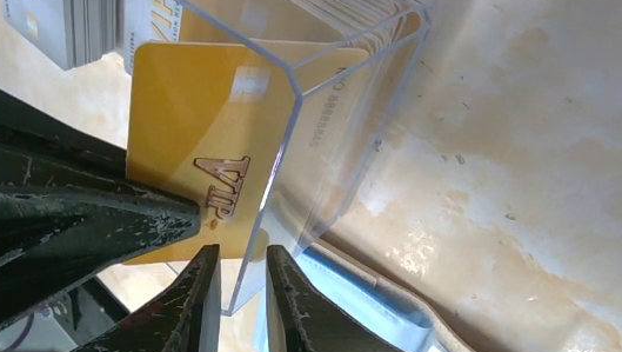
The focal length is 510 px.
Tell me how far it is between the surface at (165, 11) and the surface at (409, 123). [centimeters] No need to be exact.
Approximately 11 cm.
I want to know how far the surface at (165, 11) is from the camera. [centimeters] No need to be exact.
Roughly 20 cm from the viewpoint.
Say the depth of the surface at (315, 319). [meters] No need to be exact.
The camera is 0.09 m from the surface at (315, 319).
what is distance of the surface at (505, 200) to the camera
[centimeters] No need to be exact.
Looks like 16 cm.
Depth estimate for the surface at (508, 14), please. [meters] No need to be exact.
0.13 m, roughly.
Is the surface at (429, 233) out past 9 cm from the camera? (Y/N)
Y
